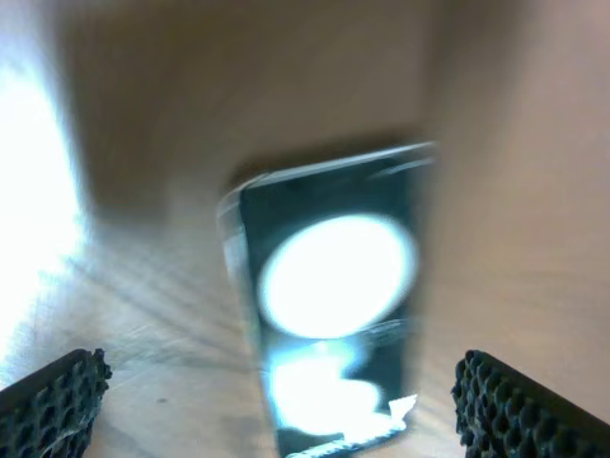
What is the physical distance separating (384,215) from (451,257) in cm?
4.8

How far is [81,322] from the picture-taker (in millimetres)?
145

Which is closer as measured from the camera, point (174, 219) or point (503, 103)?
point (174, 219)

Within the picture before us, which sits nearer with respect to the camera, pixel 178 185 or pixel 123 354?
pixel 178 185

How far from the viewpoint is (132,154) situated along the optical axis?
12.6cm

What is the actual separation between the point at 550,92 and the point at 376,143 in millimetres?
76

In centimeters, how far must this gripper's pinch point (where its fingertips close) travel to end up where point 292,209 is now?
6.7

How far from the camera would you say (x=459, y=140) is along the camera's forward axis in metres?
0.163

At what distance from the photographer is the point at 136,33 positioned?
11.2 centimetres

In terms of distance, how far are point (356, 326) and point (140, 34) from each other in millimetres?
138

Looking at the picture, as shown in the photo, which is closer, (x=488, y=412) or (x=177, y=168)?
(x=488, y=412)

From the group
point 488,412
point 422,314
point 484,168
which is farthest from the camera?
point 422,314

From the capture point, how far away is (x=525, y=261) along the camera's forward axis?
0.207 m

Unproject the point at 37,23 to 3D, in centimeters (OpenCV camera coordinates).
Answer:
(-7.0, -5.4, 10.4)

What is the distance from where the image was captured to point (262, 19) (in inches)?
4.77

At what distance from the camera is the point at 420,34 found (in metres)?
0.139

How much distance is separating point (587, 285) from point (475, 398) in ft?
0.600

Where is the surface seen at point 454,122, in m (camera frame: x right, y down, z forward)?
(0.056, -0.040, 0.158)

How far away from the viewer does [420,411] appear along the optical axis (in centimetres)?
23.6

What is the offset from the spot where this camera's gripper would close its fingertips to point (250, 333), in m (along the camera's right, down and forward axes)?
(-0.016, 0.010, 0.077)

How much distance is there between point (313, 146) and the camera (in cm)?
14.4

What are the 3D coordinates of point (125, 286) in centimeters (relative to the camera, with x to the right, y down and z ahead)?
(-6.5, 2.1, 14.5)

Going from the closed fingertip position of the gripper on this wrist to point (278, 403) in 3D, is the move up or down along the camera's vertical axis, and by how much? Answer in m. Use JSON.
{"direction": "down", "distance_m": 0.048}

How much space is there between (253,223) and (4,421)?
97 mm

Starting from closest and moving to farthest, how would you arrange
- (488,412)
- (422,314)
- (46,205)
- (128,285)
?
(488,412) < (46,205) < (128,285) < (422,314)

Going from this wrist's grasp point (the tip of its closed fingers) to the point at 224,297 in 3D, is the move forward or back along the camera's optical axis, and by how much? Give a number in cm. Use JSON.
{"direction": "forward", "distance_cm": 6.5}

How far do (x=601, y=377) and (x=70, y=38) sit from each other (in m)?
0.348
